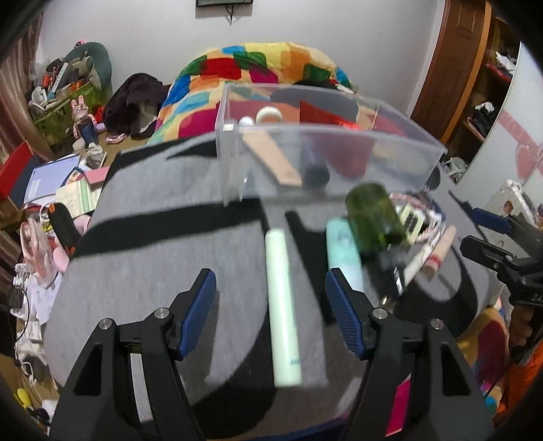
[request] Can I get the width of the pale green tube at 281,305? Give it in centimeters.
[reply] About 1.6 centimeters.
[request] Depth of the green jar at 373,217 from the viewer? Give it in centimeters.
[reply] About 14.1 centimeters.
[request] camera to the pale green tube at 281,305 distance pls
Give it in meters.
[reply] About 0.120 meters.
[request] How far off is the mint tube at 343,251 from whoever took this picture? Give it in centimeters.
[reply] About 14.5 centimeters.
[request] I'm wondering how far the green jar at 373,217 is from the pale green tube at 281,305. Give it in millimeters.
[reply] About 89 millimeters.
